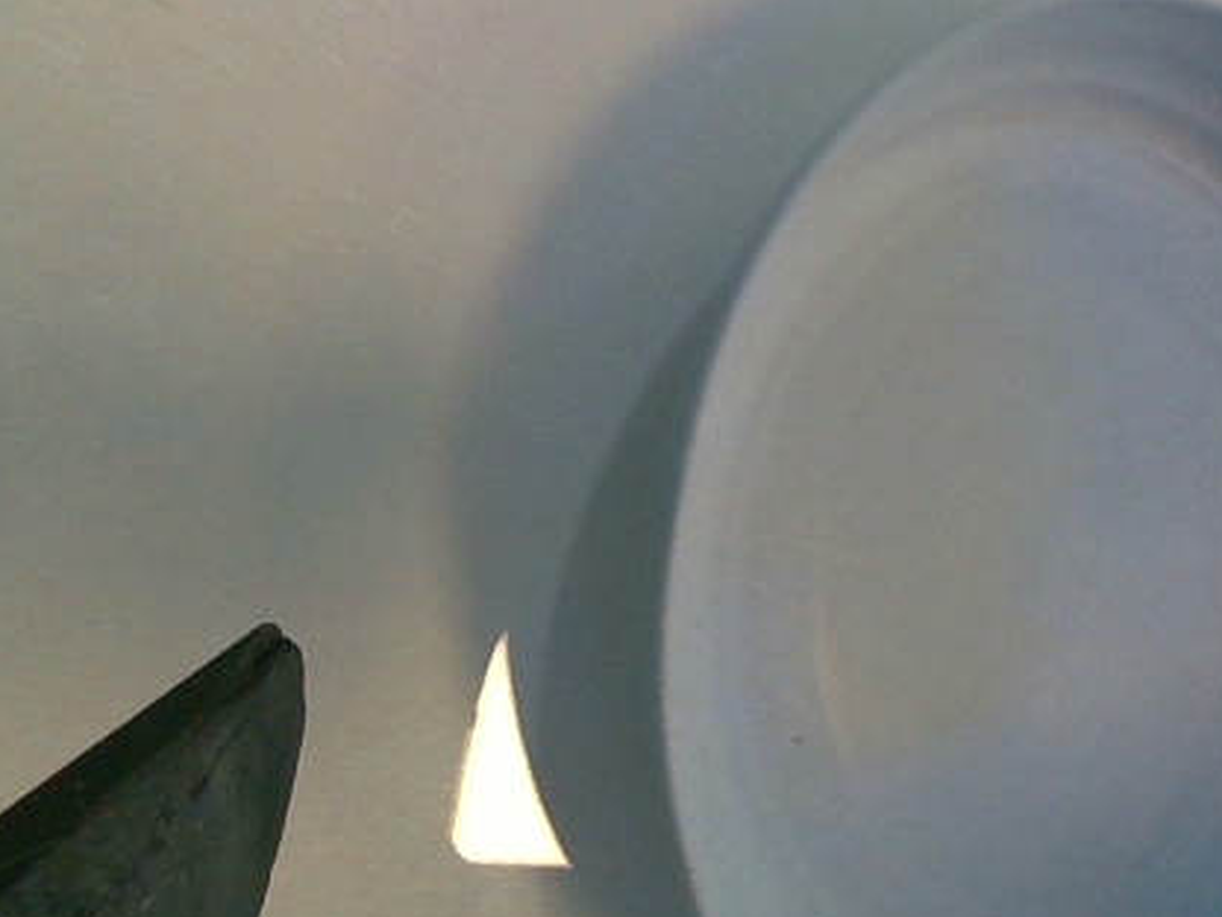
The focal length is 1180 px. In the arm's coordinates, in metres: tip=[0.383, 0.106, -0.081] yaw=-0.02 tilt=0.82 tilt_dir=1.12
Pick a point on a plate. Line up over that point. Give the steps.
Plate: at (1085, 565)
Where the gripper would land: (491, 671)
Offset right in the image: about 0.113 m
Offset up in the image: about 0.022 m
Image right, in the arm's axes = (cos(yaw), sin(yaw)) = (cos(-0.02), sin(-0.02)) = (1.000, -0.020)
Image up, in the arm's axes = (-sin(yaw), cos(yaw)) = (0.020, 1.000)
Move = offset right * image right + offset up * image up = 0.113 * (1.000, -0.020) + 0.022 * (0.020, 1.000) = (0.113, 0.020) m
Goal = tip + move = (0.383, 0.106) + (0.113, 0.020) = (0.496, 0.126) m
Distance to move = sqrt(0.113^2 + 0.020^2) = 0.115 m
Lined up before moving (within 0.02 m)? 0.115 >= 0.02, so no
